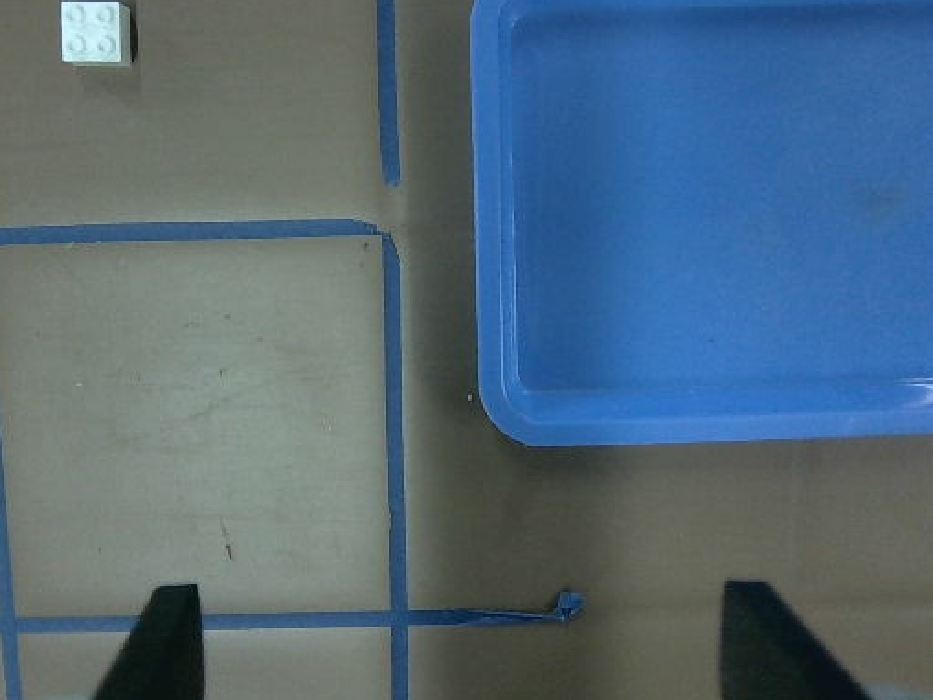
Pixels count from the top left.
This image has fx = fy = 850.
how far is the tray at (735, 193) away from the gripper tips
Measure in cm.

39.0 centimetres

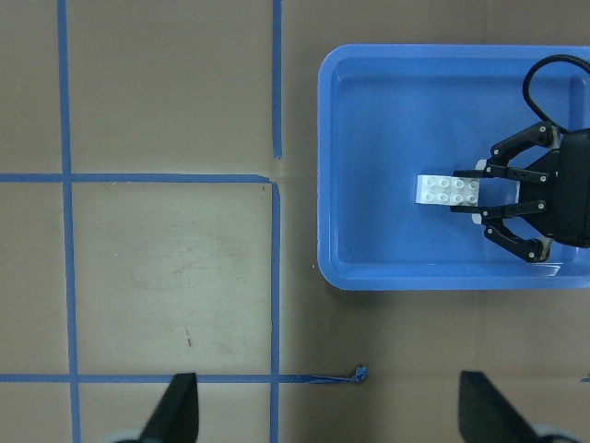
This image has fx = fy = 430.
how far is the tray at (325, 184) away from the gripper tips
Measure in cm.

32.1 centimetres

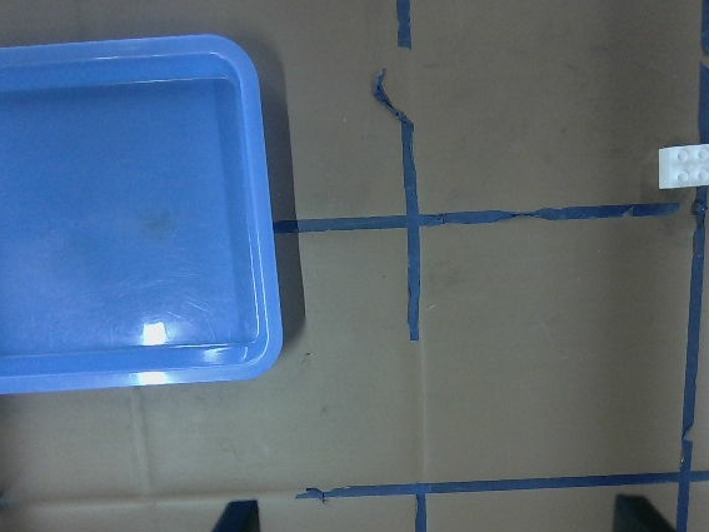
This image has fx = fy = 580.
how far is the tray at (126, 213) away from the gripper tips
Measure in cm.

41.2 centimetres

